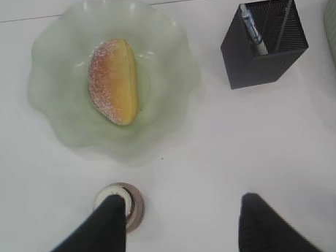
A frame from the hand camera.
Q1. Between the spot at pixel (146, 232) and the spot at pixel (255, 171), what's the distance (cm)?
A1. 17.0 cm

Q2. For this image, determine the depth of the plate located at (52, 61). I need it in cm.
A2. 48.2 cm

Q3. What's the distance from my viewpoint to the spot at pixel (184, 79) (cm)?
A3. 48.5 cm

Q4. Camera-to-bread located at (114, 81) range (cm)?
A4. 45.2 cm

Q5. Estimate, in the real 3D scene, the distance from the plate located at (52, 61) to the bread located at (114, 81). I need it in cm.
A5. 9.7 cm

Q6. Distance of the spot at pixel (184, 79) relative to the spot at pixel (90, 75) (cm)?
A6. 12.4 cm

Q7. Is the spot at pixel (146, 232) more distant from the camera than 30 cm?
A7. yes

